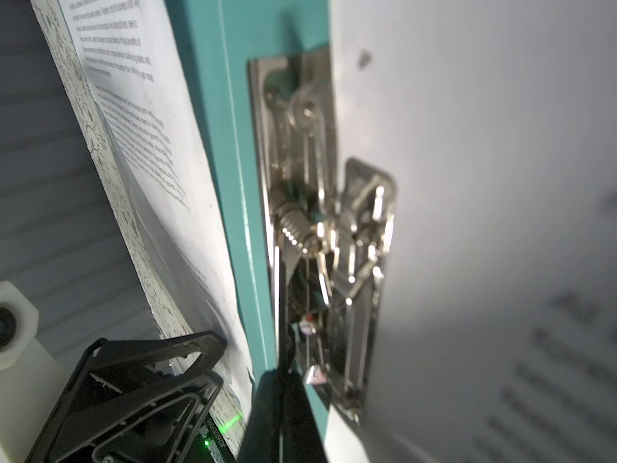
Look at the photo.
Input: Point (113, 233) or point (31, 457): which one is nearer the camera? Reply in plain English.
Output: In the comparison between point (113, 233) and point (31, 457), the closer to the camera is point (31, 457).
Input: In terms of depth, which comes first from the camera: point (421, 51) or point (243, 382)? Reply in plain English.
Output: In this photo, of point (421, 51) and point (243, 382), the one closer to the camera is point (421, 51).
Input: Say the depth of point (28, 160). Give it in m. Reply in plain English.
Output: Along the camera's viewing axis, point (28, 160) is 0.41 m out.
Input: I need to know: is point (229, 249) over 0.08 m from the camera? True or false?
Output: true
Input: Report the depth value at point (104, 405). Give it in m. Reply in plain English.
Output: The image puts point (104, 405) at a depth of 0.15 m.
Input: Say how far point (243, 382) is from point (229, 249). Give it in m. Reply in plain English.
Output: Point (243, 382) and point (229, 249) are 0.11 m apart.
